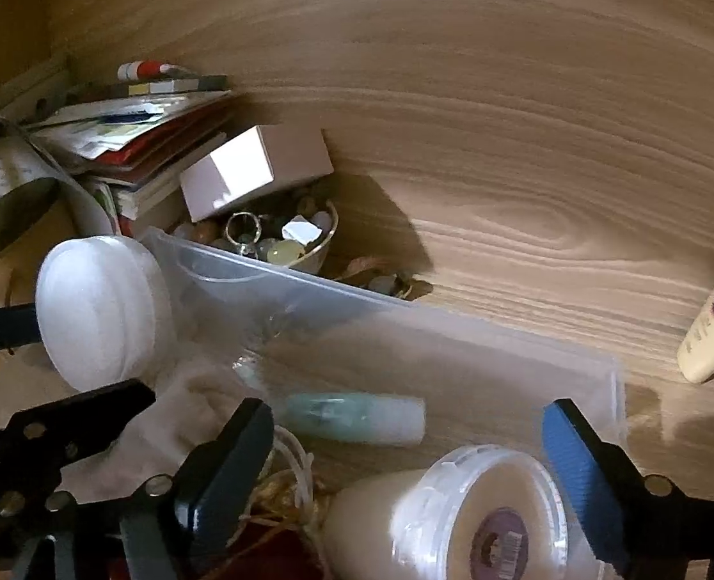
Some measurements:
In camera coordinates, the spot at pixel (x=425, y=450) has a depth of 186 millimeters.
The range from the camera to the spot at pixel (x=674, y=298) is 216 millimeters.
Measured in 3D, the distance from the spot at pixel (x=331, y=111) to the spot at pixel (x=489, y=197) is 116 millimeters.
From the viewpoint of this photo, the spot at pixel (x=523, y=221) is 236 millimeters away.
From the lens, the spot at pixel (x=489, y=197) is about 236 millimeters away.
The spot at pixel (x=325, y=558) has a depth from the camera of 115 millimeters.
